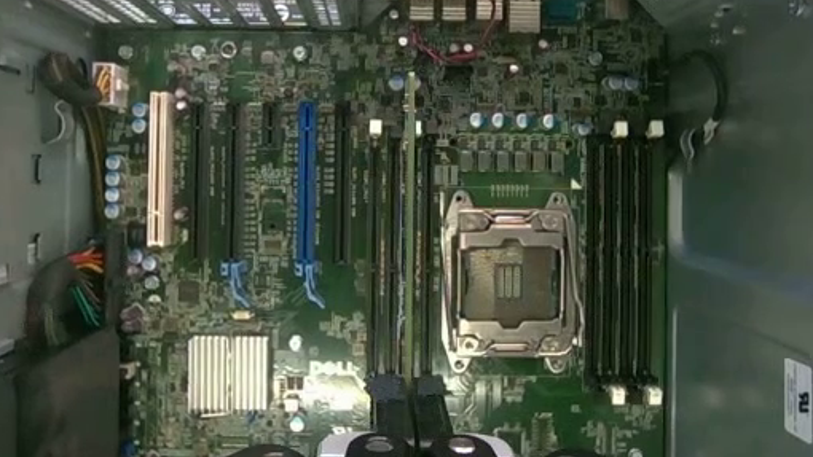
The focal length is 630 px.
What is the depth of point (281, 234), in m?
0.36
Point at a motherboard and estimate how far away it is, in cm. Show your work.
Position in the image: (346, 206)
Edge pixels: (129, 247), (663, 226)
Apparent size = √((663 - 129)² + (247 - 226)²) = 534 px
True size ≈ 30.5 cm
Depth = focal length · true size / apparent size = 630 · 30.5 / 534 = 36.0 cm
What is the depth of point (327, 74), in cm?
36.1
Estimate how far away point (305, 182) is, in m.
0.35
